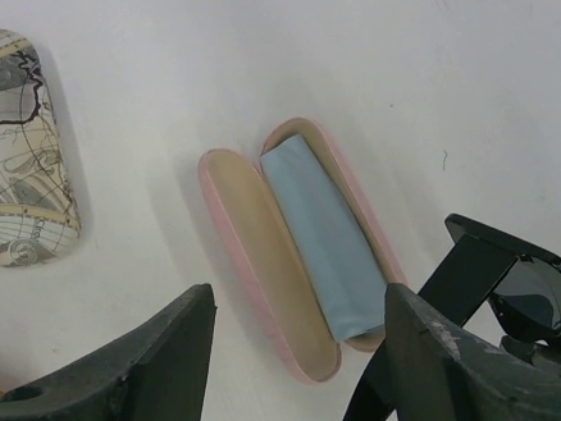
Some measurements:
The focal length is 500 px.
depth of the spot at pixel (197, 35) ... 38.4 centimeters
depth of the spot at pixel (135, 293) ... 32.7 centimeters
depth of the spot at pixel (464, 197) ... 37.1 centimeters
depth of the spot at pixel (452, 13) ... 41.6 centimeters
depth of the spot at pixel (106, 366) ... 8.7 centimeters
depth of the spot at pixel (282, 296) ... 29.8 centimeters
